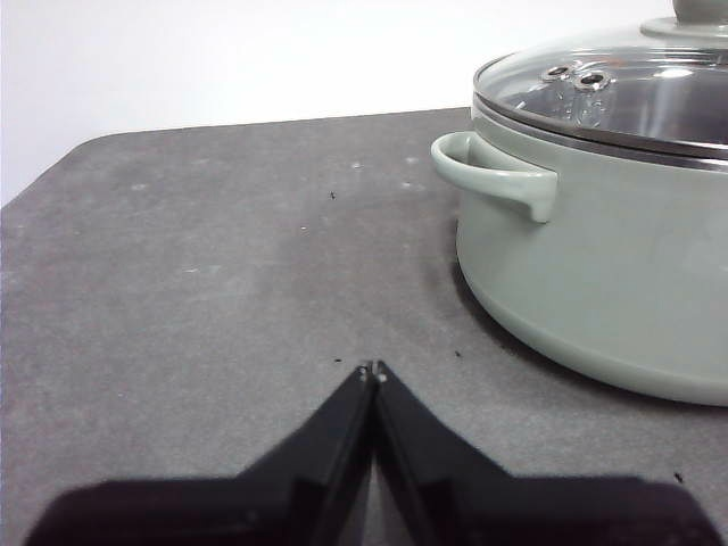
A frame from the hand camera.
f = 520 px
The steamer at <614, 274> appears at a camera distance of 9.0 inches.
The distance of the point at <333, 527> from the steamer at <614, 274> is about 7.5 inches.
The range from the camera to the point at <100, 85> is 27.7 inches.
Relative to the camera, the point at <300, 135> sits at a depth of 27.0 inches.
